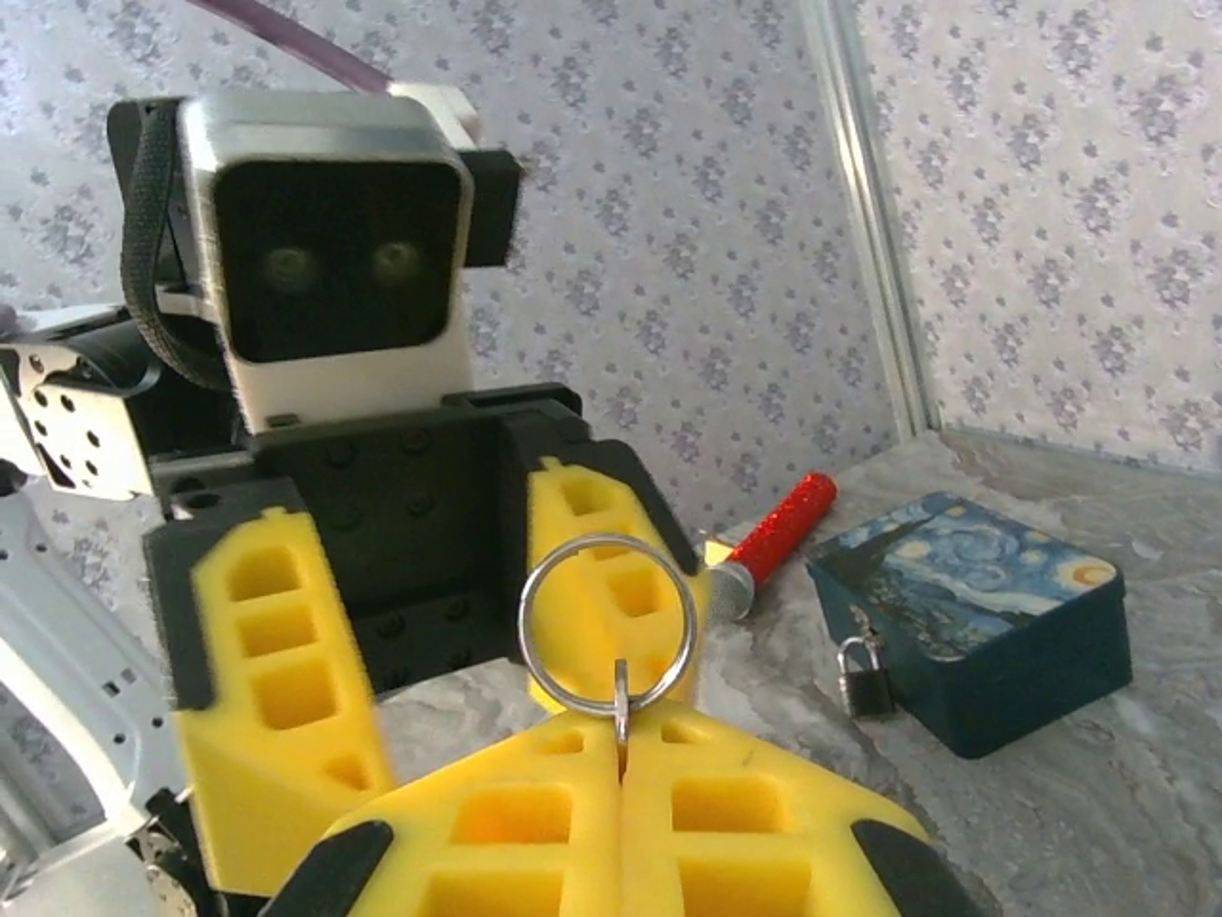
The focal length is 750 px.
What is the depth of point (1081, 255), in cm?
66.2
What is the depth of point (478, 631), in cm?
18.6
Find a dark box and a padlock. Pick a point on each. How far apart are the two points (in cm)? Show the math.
Dark box: at (995, 619), depth ≈ 42.5 cm
Padlock: at (867, 686), depth ≈ 49.0 cm
Gap in the image plane ≈ 7.7 cm
Depth gap = 49.0 - 42.5 = 6.5 cm
Straight-line distance = sqrt(gap in the image plane^2 + depth gap^2) = sqrt(7.7^2 + 6.5^2) = 10.1 cm
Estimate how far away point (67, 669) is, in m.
0.39
